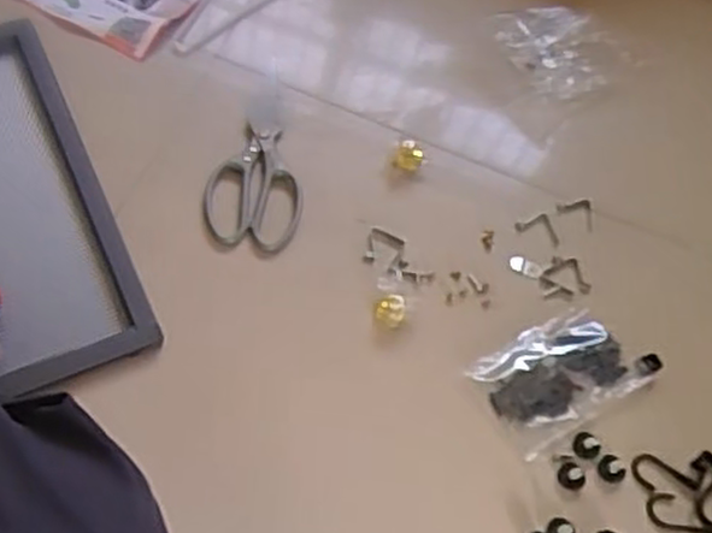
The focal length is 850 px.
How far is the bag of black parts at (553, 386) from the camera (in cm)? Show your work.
Edges: (522, 452), (661, 361)
Real size ≈ 14.0 cm
Apparent size = √((661 − 522)² + (452 − 361)²) = 166 px
Depth = focal length × real size ÷ apparent size = 850 × 14.0 ÷ 166 = 71.7 cm
